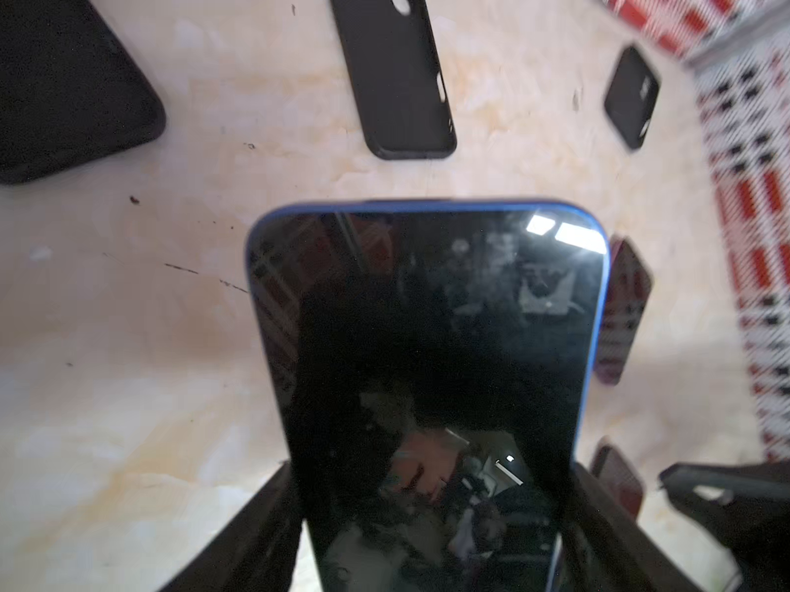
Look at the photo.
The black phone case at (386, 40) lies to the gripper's left.
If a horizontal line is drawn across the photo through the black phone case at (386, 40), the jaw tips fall below it.
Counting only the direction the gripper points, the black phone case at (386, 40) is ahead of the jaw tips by 9.2 in.
